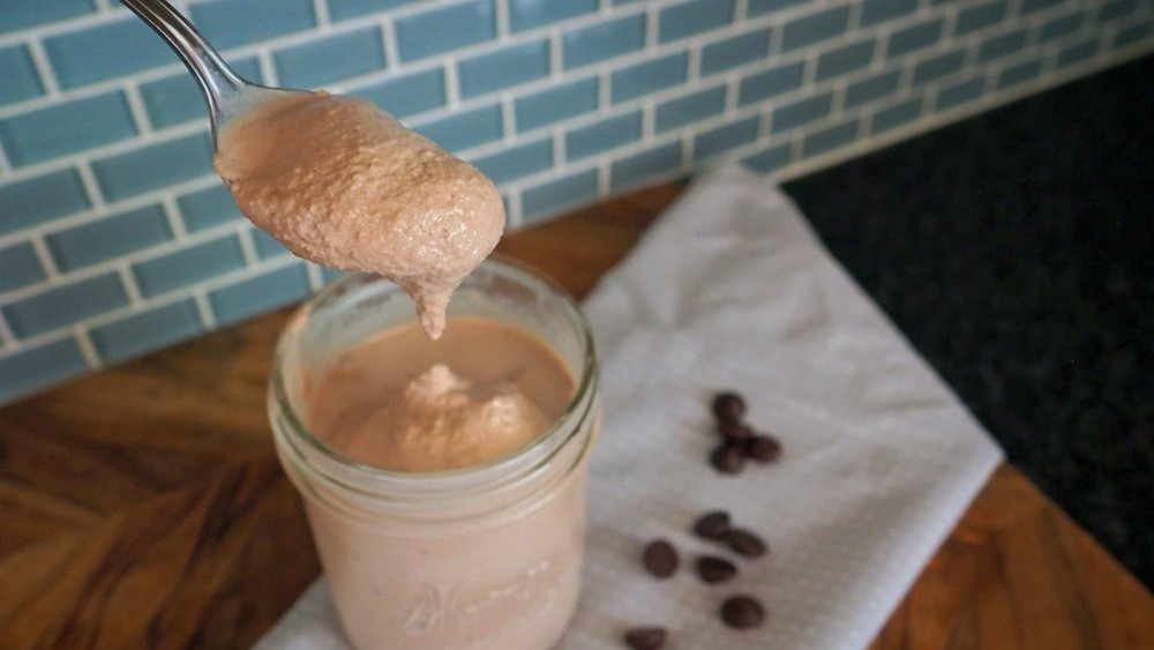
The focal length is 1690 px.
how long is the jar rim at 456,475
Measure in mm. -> About 76 millimeters.
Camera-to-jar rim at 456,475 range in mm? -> I'd say 405 millimeters.
